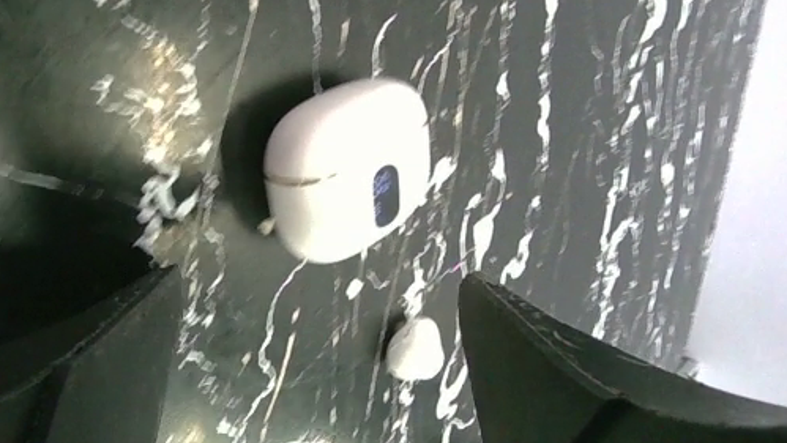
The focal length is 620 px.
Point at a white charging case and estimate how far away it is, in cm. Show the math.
Pixel: (349, 156)
Edges: (339, 85), (357, 253)
Span in pixels = √((357 - 339)² + (253 - 85)²) = 169 px
Real span ≈ 4.6 cm
Distance = focal length · real span / span in pixels = 620 · 4.6 / 169 = 16.9 cm
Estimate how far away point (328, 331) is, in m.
0.203
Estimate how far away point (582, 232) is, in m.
0.343
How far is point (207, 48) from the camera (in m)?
0.145
